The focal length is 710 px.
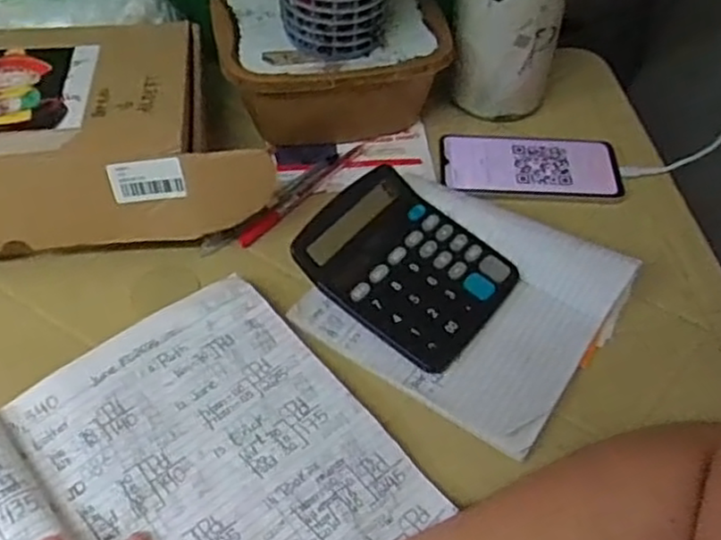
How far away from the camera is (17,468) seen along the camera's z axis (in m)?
0.436

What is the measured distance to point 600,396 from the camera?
491 millimetres

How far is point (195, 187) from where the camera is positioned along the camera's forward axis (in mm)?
520

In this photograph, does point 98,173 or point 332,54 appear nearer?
point 98,173

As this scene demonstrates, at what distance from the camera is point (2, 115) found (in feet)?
1.773

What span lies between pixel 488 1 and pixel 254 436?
1.283 feet

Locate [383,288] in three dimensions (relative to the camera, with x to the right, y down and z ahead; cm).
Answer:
(1.7, 1.4, 51.7)

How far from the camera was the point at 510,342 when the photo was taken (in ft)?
1.687

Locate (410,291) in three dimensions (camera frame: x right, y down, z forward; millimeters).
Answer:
(37, 16, 520)

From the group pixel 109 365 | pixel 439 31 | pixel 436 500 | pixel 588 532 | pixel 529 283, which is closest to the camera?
pixel 588 532

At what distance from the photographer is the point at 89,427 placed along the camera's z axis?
462 millimetres

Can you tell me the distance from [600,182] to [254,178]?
30.0 cm

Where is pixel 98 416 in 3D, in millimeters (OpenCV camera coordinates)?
(-166, 93, 465)

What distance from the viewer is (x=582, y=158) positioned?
0.623 metres

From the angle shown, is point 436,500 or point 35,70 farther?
point 35,70

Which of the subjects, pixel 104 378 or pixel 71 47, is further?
pixel 71 47

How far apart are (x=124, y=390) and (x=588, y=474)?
29.7 cm

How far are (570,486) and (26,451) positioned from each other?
333mm

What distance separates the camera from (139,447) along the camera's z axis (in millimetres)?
457

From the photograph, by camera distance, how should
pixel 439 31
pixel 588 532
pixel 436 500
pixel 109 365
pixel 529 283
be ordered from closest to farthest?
pixel 588 532 → pixel 436 500 → pixel 109 365 → pixel 529 283 → pixel 439 31

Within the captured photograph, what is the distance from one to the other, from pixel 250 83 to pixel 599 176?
1.008 feet

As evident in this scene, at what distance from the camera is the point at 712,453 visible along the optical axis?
15.11 inches

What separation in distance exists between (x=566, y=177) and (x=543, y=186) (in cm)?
2.3
